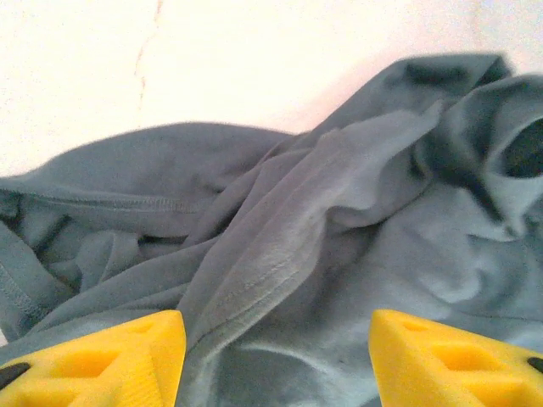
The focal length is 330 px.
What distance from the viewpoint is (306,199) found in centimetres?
12.8

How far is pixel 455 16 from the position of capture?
27.6cm

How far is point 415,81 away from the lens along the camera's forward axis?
22.0 centimetres

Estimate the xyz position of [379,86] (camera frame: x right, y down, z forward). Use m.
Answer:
(0.067, -0.073, 0.208)

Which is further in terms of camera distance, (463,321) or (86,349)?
(463,321)

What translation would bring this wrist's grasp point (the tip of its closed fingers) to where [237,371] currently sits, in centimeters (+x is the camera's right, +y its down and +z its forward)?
(-1.5, 3.1, 3.6)

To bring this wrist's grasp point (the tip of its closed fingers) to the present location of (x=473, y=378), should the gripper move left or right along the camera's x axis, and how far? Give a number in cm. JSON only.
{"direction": "right", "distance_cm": 3.4}

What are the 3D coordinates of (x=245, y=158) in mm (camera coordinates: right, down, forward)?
(-16, -27, 208)

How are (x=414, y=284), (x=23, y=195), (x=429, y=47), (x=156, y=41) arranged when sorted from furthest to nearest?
1. (x=429, y=47)
2. (x=156, y=41)
3. (x=23, y=195)
4. (x=414, y=284)

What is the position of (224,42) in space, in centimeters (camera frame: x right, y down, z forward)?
(-3.4, -11.4, 23.6)

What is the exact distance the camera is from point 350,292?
0.14m

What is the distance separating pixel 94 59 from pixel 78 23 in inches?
1.17

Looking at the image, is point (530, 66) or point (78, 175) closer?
point (78, 175)

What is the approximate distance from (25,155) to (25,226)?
0.05 meters

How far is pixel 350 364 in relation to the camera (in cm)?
13.4

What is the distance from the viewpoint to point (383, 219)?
0.17 m

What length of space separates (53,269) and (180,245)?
6.5 cm

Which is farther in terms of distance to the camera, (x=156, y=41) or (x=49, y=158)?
(x=156, y=41)

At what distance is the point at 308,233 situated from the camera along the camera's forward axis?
0.13 metres

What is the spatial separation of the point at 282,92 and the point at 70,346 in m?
0.20

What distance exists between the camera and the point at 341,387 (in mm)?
135

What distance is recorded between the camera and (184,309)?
0.419ft

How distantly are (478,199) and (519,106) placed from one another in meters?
0.04

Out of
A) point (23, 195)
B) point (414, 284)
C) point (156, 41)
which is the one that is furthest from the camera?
point (156, 41)

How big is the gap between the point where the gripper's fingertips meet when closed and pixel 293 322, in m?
0.05

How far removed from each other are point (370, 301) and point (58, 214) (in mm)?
166

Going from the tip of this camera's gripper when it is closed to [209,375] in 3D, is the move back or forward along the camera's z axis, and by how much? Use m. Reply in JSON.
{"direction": "forward", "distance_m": 0.028}
